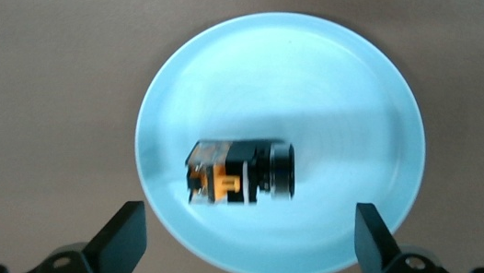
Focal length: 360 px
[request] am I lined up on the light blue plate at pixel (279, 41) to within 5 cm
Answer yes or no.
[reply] no
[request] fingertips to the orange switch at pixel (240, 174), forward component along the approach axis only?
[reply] 5 cm
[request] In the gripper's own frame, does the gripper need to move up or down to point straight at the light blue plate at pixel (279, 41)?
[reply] up
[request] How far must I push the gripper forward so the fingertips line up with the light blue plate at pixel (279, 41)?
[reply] 6 cm
